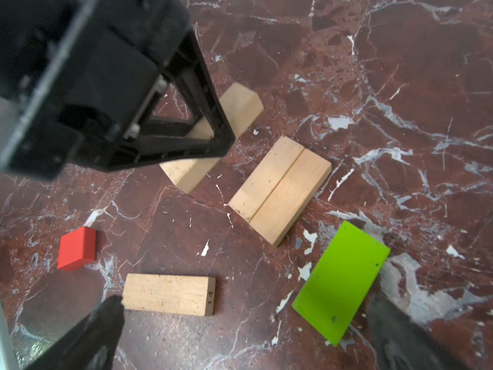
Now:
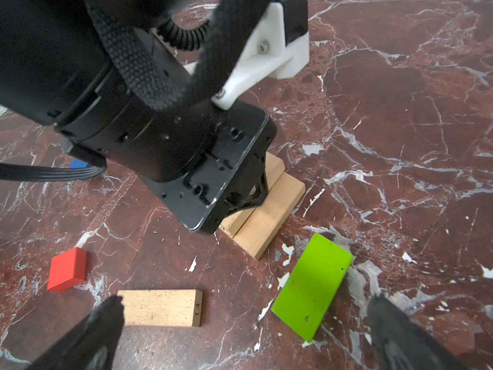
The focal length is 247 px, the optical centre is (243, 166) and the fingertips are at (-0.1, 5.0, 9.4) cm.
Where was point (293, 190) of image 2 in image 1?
[317, 170]
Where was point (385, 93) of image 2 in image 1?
[431, 56]
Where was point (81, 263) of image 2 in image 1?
[90, 242]
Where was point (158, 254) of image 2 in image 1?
[168, 235]
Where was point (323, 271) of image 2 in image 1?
[355, 266]
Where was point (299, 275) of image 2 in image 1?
[325, 268]
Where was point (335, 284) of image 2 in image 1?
[368, 281]
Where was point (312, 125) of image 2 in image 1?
[339, 95]
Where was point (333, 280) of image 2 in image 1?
[365, 276]
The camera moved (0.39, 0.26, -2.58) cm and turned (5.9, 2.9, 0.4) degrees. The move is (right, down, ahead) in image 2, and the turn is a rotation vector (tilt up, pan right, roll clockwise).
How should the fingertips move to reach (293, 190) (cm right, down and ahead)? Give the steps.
Same point in image 1: (317, 170)
Lens distortion: small
With the camera's turn undone = (317, 170) rotated by (-5.9, -2.9, -0.4) degrees = (304, 195)
Parallax in x = 304 - 293 = 11 px
Pixels from centre = 304 - 243 = 61 px
Depth = (focal length * move right - pixels from centre * move ahead) / parallax = (247 * 0.39 - 61 * (-2.58)) / 11 = (96.33 - (-157.38)) / 11 = 253.71 / 11 = 23.1 cm
Right of the camera ≈ 4.7 cm
Down from the camera ≈ 2.0 cm
Offset = (right, down, depth) - fingertips = (4.7, 2.0, 23.1) - (-0.1, 5.0, 9.4) = (4.8, -3.0, 13.7) cm
Would the fingertips close on that exact spot? no
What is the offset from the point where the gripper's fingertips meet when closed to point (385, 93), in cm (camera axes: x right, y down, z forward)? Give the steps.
Same point in image 1: (431, 56)
Lens distortion: small
With the camera's turn undone = (431, 56) rotated by (-5.9, -2.9, -0.4) degrees = (405, 87)
Parallax in x = 405 - 385 = 20 px
Pixels from centre = 405 - 243 = 162 px
Depth = (focal length * move right - pixels from centre * move ahead) / parallax = (247 * 0.39 - 162 * (-2.58)) / 20 = (96.33 - (-417.96)) / 20 = 514.29 / 20 = 25.7 cm
Right of the camera ≈ 14.9 cm
Down from the camera ≈ -7.1 cm
Offset = (right, down, depth) - fingertips = (14.9, -7.1, 25.7) - (-0.1, 5.0, 9.4) = (15.0, -12.1, 16.3) cm
Would the fingertips close on that exact spot? no
